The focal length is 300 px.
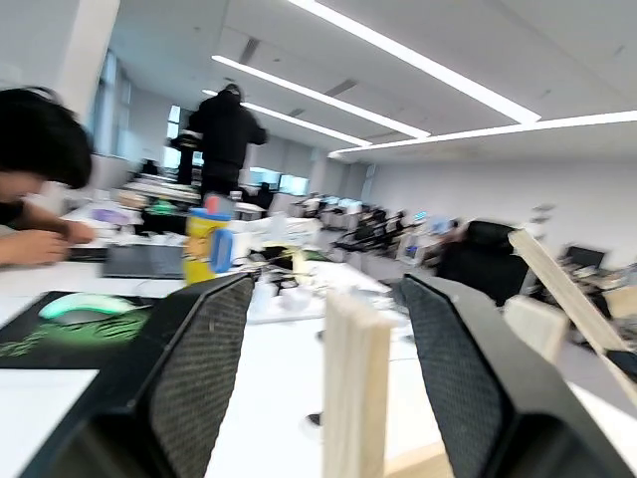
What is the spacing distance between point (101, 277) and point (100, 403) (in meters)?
0.836

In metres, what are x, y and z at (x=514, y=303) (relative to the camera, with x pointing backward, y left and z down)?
(-0.231, -0.145, 0.032)

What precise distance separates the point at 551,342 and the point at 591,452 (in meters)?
0.210

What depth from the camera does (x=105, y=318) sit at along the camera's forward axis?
0.542 meters

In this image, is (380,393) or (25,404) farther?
(25,404)

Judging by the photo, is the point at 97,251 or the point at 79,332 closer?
the point at 79,332

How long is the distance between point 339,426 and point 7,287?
2.479 feet

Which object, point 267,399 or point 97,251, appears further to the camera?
point 97,251

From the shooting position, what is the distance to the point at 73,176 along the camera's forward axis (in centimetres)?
73.3

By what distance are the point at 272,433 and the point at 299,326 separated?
32.4 cm

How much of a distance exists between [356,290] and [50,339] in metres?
0.624

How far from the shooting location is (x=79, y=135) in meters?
0.727

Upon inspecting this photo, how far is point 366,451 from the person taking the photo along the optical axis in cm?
13.5

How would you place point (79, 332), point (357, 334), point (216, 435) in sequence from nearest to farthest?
1. point (216, 435)
2. point (357, 334)
3. point (79, 332)

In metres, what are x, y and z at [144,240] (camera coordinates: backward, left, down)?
(-1.111, 0.663, -0.078)

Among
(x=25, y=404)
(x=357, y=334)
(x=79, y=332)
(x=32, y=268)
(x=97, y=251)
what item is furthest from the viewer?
(x=97, y=251)

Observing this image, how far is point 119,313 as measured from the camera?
1.851 ft

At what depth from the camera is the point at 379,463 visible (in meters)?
0.140

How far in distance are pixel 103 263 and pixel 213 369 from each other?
3.015ft

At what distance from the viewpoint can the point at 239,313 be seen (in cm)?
8.8

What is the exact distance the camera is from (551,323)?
0.694ft

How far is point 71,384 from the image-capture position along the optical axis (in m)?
0.374

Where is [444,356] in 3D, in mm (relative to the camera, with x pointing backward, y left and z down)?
(-71, -28, 22)
